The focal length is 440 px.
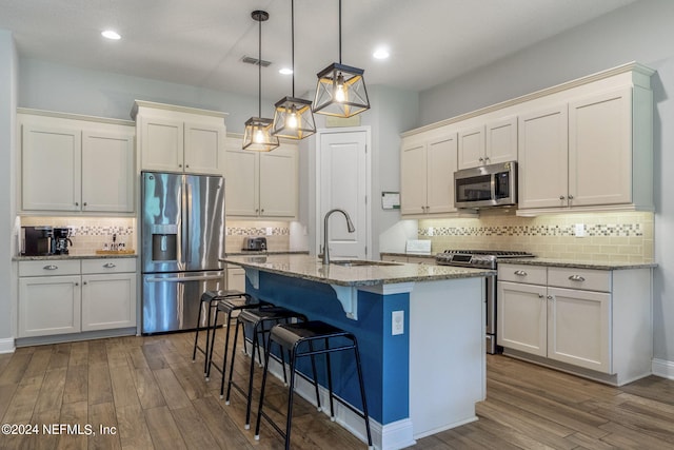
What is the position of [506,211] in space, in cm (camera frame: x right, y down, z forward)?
(178, -14, 459)

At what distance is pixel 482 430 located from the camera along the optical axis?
243 centimetres

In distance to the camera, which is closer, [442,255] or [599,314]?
[599,314]

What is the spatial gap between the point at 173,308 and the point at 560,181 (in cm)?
405

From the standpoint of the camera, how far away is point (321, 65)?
4.86m

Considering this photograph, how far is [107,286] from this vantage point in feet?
15.0

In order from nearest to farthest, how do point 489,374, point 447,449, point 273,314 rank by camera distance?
1. point 447,449
2. point 273,314
3. point 489,374

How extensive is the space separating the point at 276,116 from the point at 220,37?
1522 mm

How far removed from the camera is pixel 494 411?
2.68m

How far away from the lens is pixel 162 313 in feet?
15.5

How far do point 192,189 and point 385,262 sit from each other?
8.99ft

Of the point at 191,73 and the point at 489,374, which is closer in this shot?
the point at 489,374

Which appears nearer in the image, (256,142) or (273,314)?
(273,314)

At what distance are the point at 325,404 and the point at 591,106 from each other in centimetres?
304

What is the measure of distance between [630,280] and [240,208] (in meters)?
4.16

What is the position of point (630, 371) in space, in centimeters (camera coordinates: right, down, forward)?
(216, 108, 322)

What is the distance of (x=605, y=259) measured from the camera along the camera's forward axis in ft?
12.1

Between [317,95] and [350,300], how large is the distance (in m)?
1.27

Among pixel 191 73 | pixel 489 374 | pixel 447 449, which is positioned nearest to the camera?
pixel 447 449

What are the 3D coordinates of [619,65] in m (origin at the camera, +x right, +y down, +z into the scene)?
(2.23, -1.25, 3.44)

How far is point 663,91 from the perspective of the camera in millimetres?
3367

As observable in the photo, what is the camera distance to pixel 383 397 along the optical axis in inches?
87.0

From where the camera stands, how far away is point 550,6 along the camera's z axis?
11.8 feet
